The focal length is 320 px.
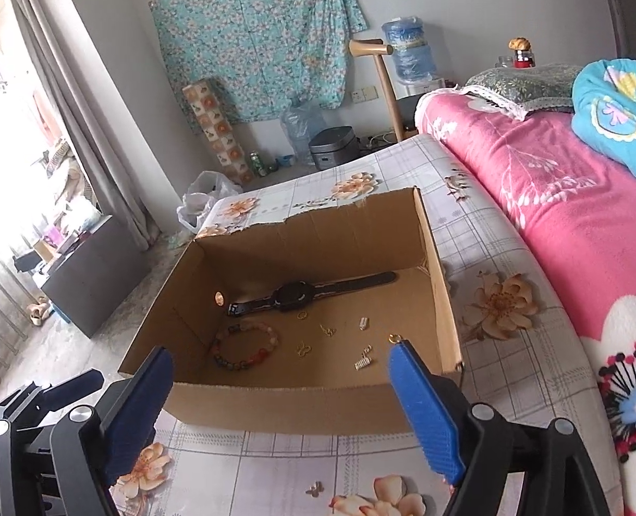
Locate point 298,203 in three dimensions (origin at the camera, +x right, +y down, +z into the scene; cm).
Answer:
(-3.9, -11.2, 65.1)

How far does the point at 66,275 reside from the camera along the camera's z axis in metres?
1.205

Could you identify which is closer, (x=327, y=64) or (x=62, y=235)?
(x=62, y=235)

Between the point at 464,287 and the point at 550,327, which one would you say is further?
the point at 464,287

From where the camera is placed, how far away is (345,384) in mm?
306

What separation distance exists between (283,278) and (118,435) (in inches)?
14.88

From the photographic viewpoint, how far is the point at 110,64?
4.156 ft

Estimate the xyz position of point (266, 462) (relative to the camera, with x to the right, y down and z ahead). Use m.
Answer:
(-0.045, 0.197, 0.262)

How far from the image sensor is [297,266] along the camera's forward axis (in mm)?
421

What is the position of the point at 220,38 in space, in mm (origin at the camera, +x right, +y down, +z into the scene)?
(-580, -1431, 1644)

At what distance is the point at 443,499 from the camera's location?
0.621 ft

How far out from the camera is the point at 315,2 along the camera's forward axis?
59.23 inches

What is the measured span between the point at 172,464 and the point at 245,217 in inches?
20.14

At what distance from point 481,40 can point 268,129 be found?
5.322 ft

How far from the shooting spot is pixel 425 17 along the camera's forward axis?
151.1 centimetres

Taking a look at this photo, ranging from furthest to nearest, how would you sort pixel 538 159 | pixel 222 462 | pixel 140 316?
pixel 140 316 → pixel 538 159 → pixel 222 462

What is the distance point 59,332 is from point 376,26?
2764mm

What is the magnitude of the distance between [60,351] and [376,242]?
6.130 ft

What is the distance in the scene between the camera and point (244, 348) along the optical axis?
38.5 centimetres

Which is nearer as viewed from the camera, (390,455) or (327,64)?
(390,455)

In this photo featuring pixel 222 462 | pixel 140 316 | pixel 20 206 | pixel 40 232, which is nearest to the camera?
pixel 222 462

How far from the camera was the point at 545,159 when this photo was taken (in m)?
0.431

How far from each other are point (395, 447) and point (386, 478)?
0.030 metres
